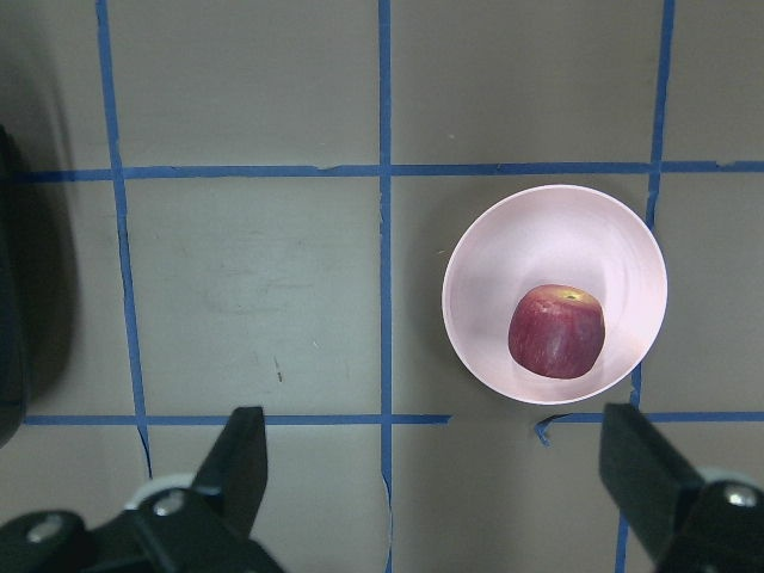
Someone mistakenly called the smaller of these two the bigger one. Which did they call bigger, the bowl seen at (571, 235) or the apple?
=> The apple
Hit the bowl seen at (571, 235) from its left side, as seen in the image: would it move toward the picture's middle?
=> No
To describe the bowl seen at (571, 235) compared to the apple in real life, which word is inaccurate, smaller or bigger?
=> Smaller
